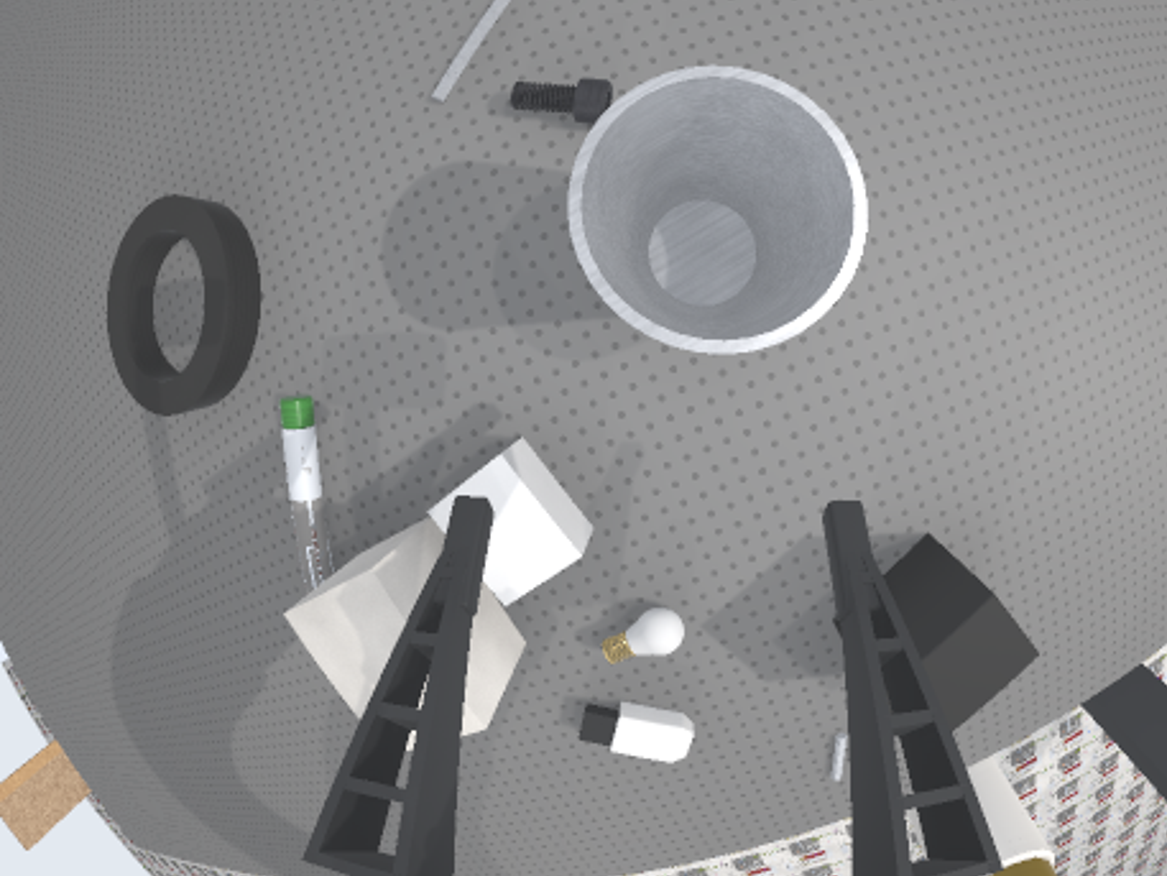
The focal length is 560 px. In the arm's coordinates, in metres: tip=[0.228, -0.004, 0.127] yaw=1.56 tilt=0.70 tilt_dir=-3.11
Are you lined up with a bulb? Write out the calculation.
Bulb: pixel (647, 637)
Where the gripper would land if lowered vertically: (668, 417)
Offset right in the image ≈ -0.006 m
Offset up in the image ≈ -0.088 m
Image right, in the arm's axes = (cos(yaw), sin(yaw)) = (cos(1.56), sin(1.56)) = (0.011, 1.000)
Image up, in the arm's axes = (-sin(yaw), cos(yaw)) = (-1.000, 0.011)
Move = offset right * image right + offset up * image up = -0.006 * (0.011, 1.000) + (-0.088) * (-1.000, 0.011) = (0.088, -0.007) m
Goal = tip + move = (0.228, -0.004) + (0.088, -0.007) = (0.316, -0.011) m
Distance to move = sqrt(0.088^2 + (-0.007)^2) = 0.088 m
Lined up (within 0.02 m)? 0.088 >= 0.02, so no
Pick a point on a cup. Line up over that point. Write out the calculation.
Cup: pixel (718, 210)
Where the gripper would land if lowered vertically: (668, 417)
Offset right in the image ≈ 0.018 m
Offset up in the image ≈ 0.080 m
Image right, in the arm's axes = (cos(yaw), sin(yaw)) = (cos(1.56), sin(1.56)) = (0.011, 1.000)
Image up, in the arm's axes = (-sin(yaw), cos(yaw)) = (-1.000, 0.011)
Move = offset right * image right + offset up * image up = 0.018 * (0.011, 1.000) + 0.080 * (-1.000, 0.011) = (-0.080, 0.019) m
Goal = tip + move = (0.228, -0.004) + (-0.080, 0.019) = (0.148, 0.015) m
Distance to move = sqrt((-0.080)^2 + 0.019^2) = 0.082 m
Already lined up (within 0.02 m)? 0.082 >= 0.02, so no
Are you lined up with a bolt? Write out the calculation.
Bolt: pixel (565, 98)
Where the gripper would land if lowered vertically: (668, 417)
Offset right in the image ≈ -0.040 m
Offset up in the image ≈ 0.124 m
Image right, in the arm's axes = (cos(yaw), sin(yaw)) = (cos(1.56), sin(1.56)) = (0.011, 1.000)
Image up, in the arm's axes = (-sin(yaw), cos(yaw)) = (-1.000, 0.011)
Move = offset right * image right + offset up * image up = -0.040 * (0.011, 1.000) + 0.124 * (-1.000, 0.011) = (-0.124, -0.039) m
Goal = tip + move = (0.228, -0.004) + (-0.124, -0.039) = (0.104, -0.043) m
Distance to move = sqrt((-0.124)^2 + (-0.039)^2) = 0.130 m
Lined up (within 0.02 m)? 0.130 >= 0.02, so no
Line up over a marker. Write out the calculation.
Marker: pixel (305, 489)
Where the gripper would land if lowered vertically: (668, 417)
Offset right in the image ≈ -0.162 m
Offset up in the image ≈ -0.034 m
Image right, in the arm's axes = (cos(yaw), sin(yaw)) = (cos(1.56), sin(1.56)) = (0.011, 1.000)
Image up, in the arm's axes = (-sin(yaw), cos(yaw)) = (-1.000, 0.011)
Move = offset right * image right + offset up * image up = -0.162 * (0.011, 1.000) + (-0.034) * (-1.000, 0.011) = (0.032, -0.162) m
Goal = tip + move = (0.228, -0.004) + (0.032, -0.162) = (0.260, -0.166) m
Distance to move = sqrt(0.032^2 + (-0.162)^2) = 0.165 m
Already lined up (within 0.02 m)? 0.165 >= 0.02, so no
